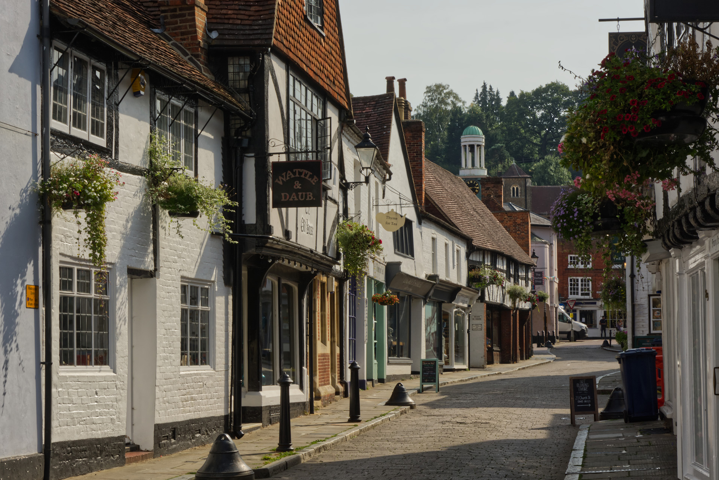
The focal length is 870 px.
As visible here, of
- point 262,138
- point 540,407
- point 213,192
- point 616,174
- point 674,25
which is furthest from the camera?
point 540,407

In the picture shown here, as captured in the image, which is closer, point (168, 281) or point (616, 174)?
point (616, 174)

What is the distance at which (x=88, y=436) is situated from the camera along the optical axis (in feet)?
32.4

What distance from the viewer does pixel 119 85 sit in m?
11.0

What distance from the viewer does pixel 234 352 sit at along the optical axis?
45.6ft

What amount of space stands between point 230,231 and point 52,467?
4.74 m

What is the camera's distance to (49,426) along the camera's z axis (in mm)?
9125

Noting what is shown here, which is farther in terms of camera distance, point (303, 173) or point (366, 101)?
point (366, 101)

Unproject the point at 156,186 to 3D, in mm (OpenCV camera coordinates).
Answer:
(-2687, -701, 11461)

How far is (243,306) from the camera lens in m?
14.8

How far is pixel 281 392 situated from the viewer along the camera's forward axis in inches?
477

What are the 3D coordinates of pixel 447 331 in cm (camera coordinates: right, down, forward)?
(335, 350, 3309)

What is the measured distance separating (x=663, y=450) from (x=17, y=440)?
7.89 metres

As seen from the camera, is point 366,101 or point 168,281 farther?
point 366,101

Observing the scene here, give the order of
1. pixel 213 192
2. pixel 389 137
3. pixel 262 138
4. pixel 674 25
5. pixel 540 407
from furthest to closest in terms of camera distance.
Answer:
pixel 389 137 → pixel 540 407 → pixel 262 138 → pixel 213 192 → pixel 674 25

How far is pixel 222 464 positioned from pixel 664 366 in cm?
935

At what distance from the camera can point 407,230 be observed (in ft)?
91.9

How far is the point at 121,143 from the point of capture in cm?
1089

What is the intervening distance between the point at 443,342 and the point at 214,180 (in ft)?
65.8

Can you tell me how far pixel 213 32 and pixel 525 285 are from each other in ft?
116

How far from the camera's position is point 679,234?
337 inches

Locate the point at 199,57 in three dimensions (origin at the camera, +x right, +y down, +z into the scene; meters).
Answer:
(-2.52, -2.86, 13.59)

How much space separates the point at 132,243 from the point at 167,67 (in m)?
2.33
